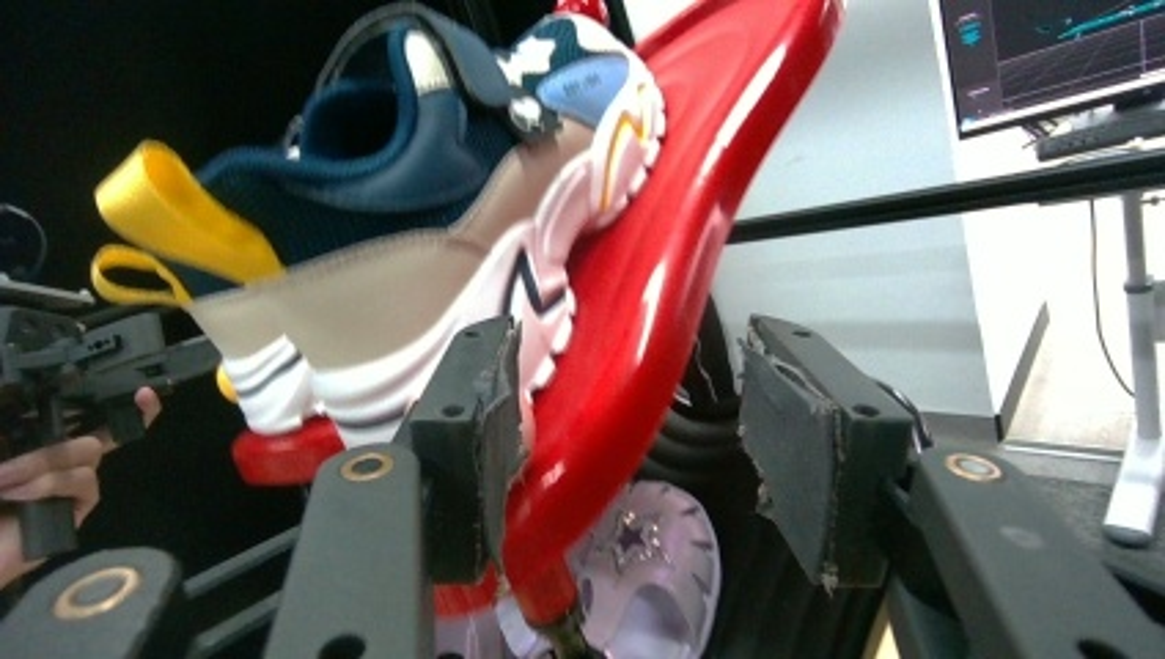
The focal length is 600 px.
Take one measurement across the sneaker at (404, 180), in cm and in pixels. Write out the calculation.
Physical size ~ 11.5 cm
Edges: (308, 106), (573, 311)
Apparent size = sqrt((573 - 308)**2 + (311 - 106)**2) = 335 px
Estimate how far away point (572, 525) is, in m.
0.145
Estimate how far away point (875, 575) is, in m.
0.078
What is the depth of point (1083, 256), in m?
1.560
